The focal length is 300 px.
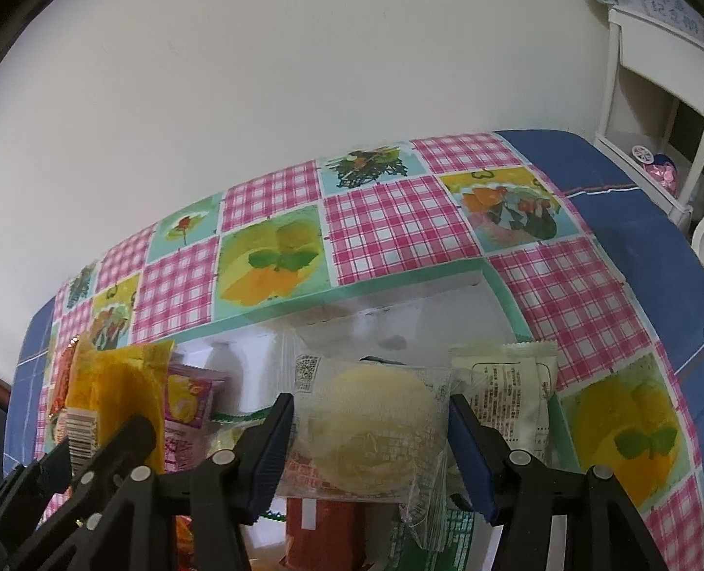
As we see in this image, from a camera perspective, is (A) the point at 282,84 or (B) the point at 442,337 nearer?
(B) the point at 442,337

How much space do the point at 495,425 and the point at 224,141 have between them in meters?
0.39

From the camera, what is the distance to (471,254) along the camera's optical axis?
235 millimetres

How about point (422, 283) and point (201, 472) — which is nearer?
point (201, 472)

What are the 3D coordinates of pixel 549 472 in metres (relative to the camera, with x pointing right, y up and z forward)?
(0.053, -0.049, 0.056)

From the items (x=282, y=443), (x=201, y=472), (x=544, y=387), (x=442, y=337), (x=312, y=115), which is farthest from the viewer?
(x=312, y=115)

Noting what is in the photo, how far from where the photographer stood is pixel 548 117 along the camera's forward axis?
0.34 meters

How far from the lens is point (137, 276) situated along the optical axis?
0.32m

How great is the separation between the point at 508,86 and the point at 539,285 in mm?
312

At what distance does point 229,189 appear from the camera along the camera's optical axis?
0.36m

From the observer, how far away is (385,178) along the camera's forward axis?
311mm

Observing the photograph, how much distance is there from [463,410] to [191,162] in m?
0.40

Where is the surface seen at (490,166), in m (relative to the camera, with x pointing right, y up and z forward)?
(0.157, 0.143, 0.302)

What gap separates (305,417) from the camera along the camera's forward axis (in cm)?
9.8

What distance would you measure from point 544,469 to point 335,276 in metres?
0.21

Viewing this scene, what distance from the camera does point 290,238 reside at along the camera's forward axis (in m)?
0.28

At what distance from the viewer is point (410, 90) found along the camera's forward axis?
0.32m
